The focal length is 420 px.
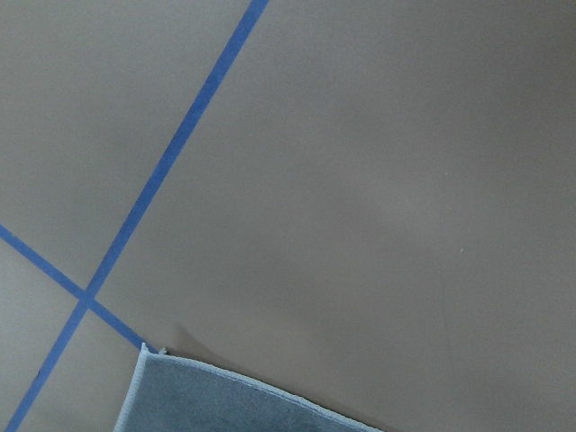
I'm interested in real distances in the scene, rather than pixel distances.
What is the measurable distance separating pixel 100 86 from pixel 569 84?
0.31m

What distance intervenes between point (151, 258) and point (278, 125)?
0.467 ft

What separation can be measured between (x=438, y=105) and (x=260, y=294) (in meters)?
0.18

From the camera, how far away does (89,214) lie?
0.33 metres

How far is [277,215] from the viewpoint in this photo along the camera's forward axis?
29.5cm

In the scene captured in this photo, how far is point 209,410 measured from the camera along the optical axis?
0.33 metres

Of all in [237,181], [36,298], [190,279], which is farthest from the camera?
[36,298]

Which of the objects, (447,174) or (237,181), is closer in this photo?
(447,174)

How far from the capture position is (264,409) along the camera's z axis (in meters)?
0.32

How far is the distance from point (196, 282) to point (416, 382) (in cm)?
17.5

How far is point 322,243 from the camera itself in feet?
0.95

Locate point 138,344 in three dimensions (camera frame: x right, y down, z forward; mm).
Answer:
(-121, 105, 337)

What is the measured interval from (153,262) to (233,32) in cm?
18.0

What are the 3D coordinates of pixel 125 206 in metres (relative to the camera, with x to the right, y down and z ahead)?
(-0.125, -0.007, 0.321)

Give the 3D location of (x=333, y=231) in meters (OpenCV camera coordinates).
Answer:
(0.032, 0.011, 0.287)

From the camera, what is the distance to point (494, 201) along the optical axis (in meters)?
0.26

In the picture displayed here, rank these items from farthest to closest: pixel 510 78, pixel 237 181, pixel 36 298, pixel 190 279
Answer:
pixel 36 298
pixel 190 279
pixel 237 181
pixel 510 78

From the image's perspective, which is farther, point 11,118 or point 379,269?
point 11,118

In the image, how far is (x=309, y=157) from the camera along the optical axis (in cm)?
28.3

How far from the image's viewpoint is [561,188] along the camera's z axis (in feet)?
0.83

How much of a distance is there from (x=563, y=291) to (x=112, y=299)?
1.068 feet

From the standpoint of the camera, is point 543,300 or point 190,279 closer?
point 543,300

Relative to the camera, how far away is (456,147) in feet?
0.86
